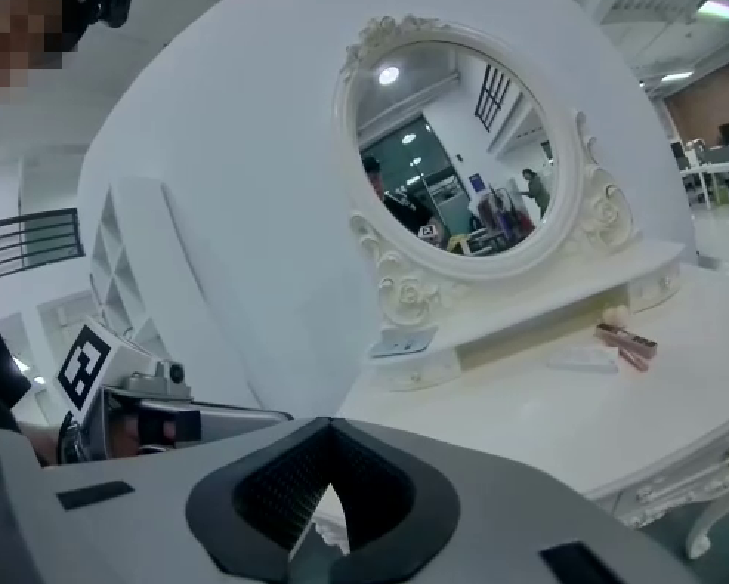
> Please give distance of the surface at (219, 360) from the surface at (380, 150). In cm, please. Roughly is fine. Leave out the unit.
94
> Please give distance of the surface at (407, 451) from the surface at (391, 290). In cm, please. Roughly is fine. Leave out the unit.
50
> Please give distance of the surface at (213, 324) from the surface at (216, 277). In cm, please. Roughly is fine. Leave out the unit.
20
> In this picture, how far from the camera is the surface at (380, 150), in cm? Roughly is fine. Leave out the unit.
55
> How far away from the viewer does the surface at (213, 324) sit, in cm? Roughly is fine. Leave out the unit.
80
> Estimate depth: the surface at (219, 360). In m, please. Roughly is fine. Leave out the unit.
0.77
